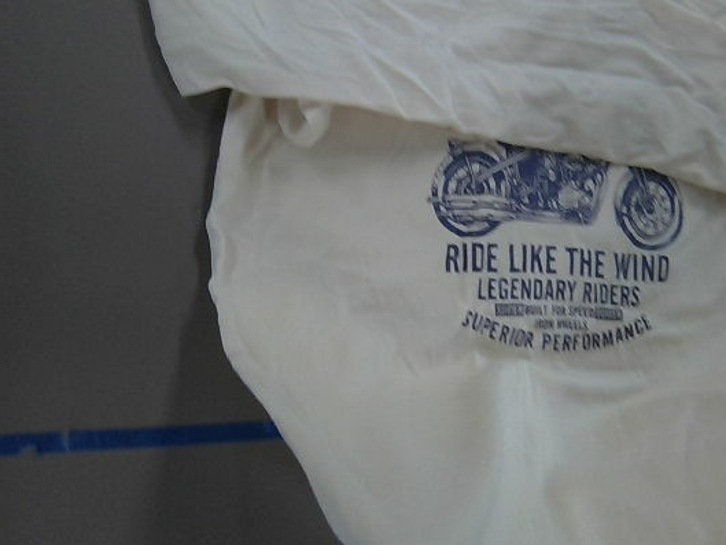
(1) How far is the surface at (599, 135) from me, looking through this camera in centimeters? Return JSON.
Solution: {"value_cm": 36.0}
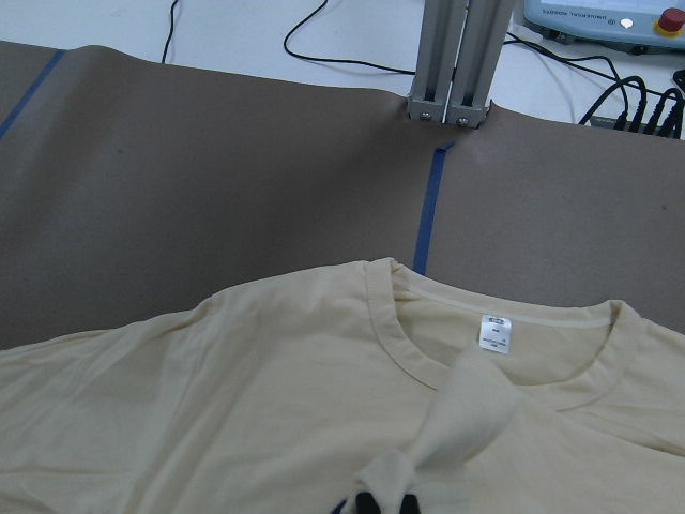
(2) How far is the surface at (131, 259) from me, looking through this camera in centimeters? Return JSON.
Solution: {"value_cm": 38.6}
